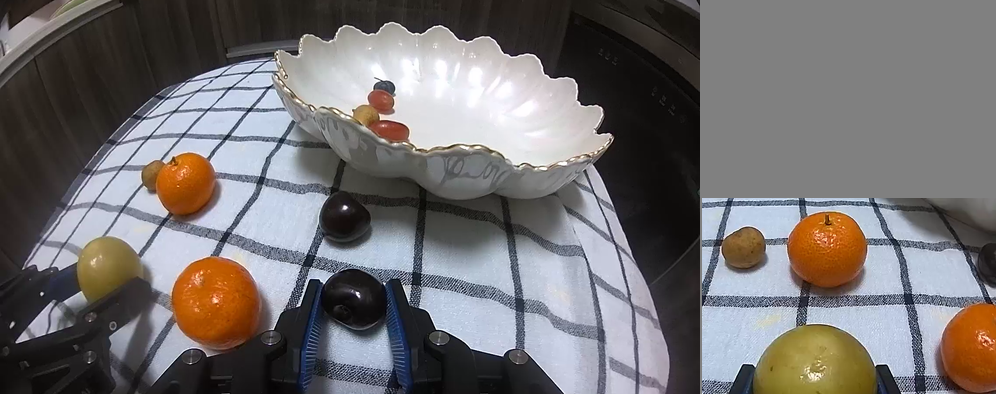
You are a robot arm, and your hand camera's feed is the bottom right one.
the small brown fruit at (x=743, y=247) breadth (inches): 1.1
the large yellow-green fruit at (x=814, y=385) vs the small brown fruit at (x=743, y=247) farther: small brown fruit
